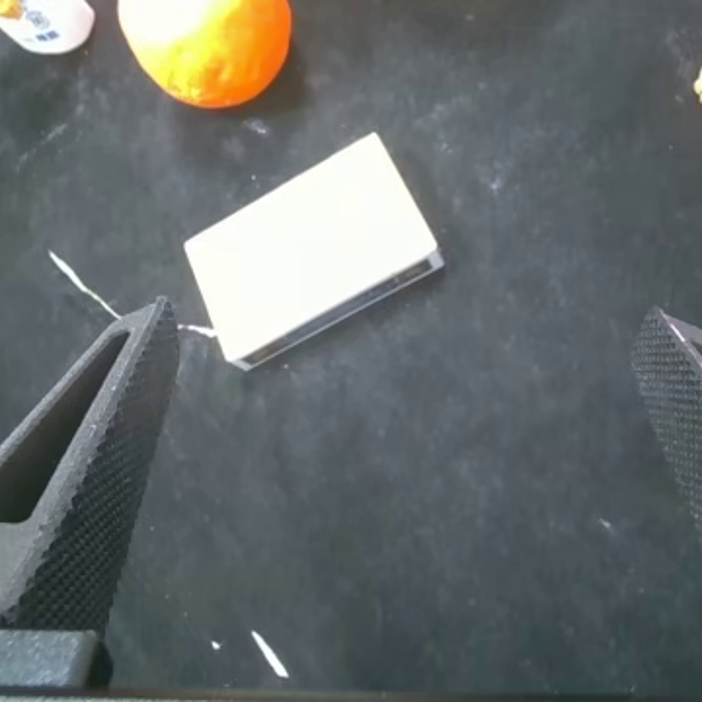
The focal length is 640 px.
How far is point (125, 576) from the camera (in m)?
0.268
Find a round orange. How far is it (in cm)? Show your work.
Location: (209, 45)
Opposite edges: (135, 53), (287, 53)
Span in pixels = 287 - 135 = 152 px
Physical span ≈ 6.7 cm
Depth = focal length × physical span / span in pixels = 640 × 6.7 / 152 = 28.2 cm
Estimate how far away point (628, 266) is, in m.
0.238
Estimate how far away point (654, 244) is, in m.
0.237
